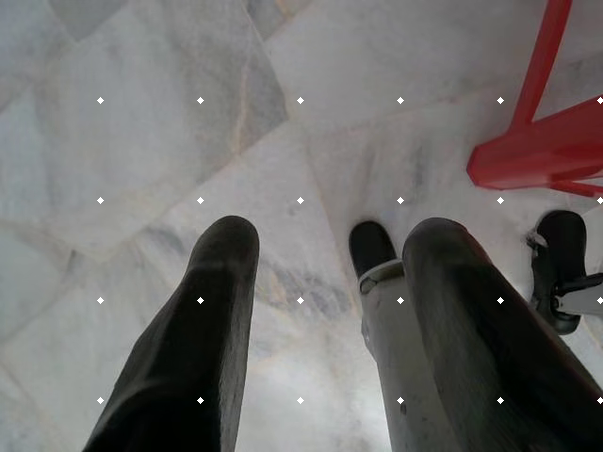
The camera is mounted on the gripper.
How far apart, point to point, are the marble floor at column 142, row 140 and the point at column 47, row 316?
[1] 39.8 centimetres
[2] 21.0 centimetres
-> 1
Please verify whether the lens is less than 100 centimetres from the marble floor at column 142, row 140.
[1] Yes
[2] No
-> 1
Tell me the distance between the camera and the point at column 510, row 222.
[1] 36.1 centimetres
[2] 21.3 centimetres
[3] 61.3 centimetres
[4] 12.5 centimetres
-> 3
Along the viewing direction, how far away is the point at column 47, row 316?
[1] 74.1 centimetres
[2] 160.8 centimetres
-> 1
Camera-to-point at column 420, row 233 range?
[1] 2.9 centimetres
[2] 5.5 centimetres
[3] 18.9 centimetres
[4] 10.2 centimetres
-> 4
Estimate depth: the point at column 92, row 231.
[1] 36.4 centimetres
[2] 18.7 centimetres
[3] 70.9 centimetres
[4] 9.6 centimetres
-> 3
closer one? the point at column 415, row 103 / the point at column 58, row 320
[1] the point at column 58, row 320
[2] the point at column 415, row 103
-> 2
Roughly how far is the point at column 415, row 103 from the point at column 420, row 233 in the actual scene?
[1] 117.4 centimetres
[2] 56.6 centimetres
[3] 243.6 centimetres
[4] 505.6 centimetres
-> 2
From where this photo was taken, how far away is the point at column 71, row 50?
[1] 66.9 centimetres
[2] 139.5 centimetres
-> 1
